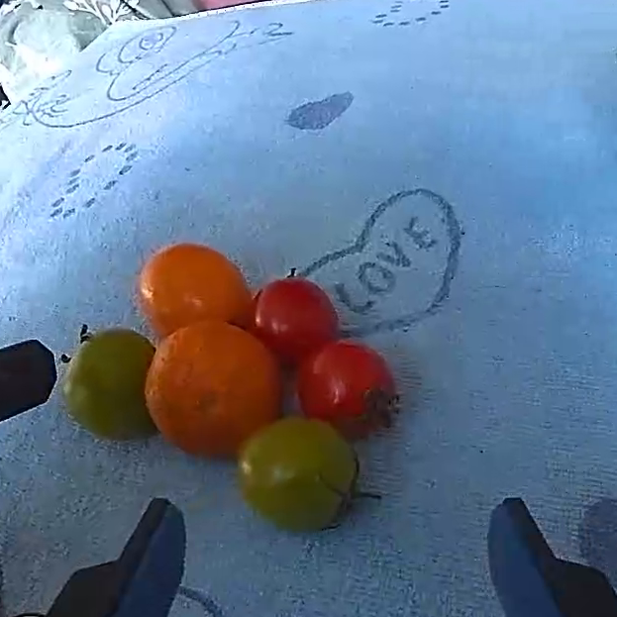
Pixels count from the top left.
will need to grip the green tomato at x=296, y=466, how wide is it
Answer:
About 2.9 cm, judging by the image.
How far back from the lens is the green tomato at x=296, y=466?
Answer:
14.5 cm or so.
